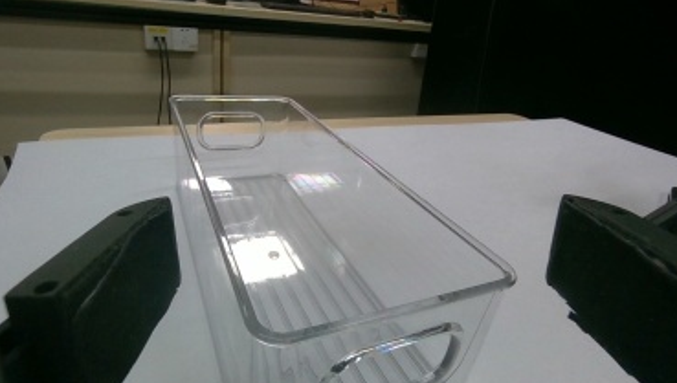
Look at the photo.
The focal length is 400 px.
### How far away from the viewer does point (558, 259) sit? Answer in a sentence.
From where the picture was taken, point (558, 259) is about 0.092 meters away.

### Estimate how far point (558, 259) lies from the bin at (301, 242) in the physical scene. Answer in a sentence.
Going straight from the bin at (301, 242) to point (558, 259) covers 0.196 meters.

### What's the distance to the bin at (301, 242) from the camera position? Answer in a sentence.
Measured from the camera, the bin at (301, 242) is 0.272 meters away.

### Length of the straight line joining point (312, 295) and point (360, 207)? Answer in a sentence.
The estimated distance from point (360, 207) to point (312, 295) is 0.059 meters.

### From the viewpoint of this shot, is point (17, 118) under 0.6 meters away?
No.

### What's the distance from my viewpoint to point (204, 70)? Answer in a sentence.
The range from the camera to point (204, 70) is 1.425 meters.

